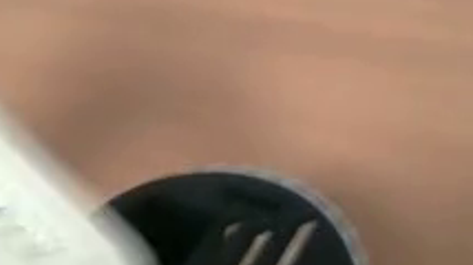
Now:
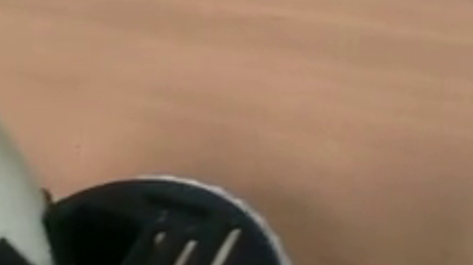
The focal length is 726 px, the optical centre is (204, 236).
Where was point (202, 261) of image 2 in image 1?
[273, 253]
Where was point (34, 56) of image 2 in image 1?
[76, 57]
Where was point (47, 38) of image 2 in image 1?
[89, 39]
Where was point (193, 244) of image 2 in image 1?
[264, 235]
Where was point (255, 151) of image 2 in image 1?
[298, 153]
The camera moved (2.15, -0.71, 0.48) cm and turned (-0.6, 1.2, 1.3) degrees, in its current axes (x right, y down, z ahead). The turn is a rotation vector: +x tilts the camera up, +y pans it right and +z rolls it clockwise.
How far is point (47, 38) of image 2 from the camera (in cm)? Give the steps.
Same point in image 1: (89, 39)
Lens distortion: small
Without the rotation = (89, 39) rotated by (0.6, -1.2, -1.3) degrees = (68, 33)
Disparity in x = 68 − 47 = 21 px
Pixels from centre = 68 − 204 = -136 px
Depth = (focal length × move right − pixels from centre × move ahead) / disparity = (726 × 2.15 − (-136) × 0.48) / 21 = (1560.9 − (-65.28)) / 21 = 1626.18 / 21 = 77.4 cm
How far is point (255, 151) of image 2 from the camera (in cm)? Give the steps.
Same point in image 1: (298, 153)
Lens distortion: small
Without the rotation = (298, 153) rotated by (0.6, -1.2, -1.3) degrees = (281, 144)
Disparity in x = 281 − 255 = 26 px
Pixels from centre = 281 − 204 = 77 px
Depth = (focal length × move right − pixels from centre × move ahead) / disparity = (726 × 2.15 − 77 × 0.48) / 26 = (1560.9 − 36.96) / 26 = 1523.94 / 26 = 58.6 cm
